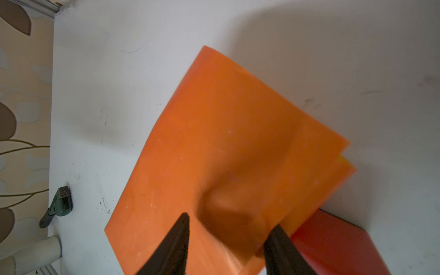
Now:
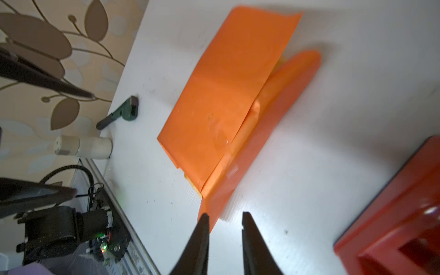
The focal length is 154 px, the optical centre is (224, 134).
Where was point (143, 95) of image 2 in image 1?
[74, 181]
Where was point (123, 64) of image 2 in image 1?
[49, 147]
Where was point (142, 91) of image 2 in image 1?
[71, 177]
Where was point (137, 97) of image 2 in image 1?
[67, 187]
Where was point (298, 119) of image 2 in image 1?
hidden
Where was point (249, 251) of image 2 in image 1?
on the gripper
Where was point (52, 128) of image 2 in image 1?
out of view
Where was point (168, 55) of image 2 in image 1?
[83, 135]
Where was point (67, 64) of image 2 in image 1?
out of view
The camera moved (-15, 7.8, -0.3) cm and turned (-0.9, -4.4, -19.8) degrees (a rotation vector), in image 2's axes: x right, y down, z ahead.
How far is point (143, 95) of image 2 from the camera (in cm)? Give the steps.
In image 1: (74, 181)
Lens distortion: small
With the camera's turn undone = (74, 181) rotated by (0.9, 4.4, 19.8) degrees = (90, 128)
Disparity in x = 90 - 143 = -53 px
Pixels from centre = 90 - 224 = -134 px
Depth = (focal length * move right - pixels from centre * move ahead) / disparity = (154 * (-15) - (-134) * (-0.3)) / (-53) = (-2310 - 40.2) / (-53) = -2350.2 / (-53) = 44.3 cm
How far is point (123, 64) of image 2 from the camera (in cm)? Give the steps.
In image 1: (49, 147)
Lens distortion: small, but non-square pixels can throw off triangulation
Estimated depth ~ 57.3 cm
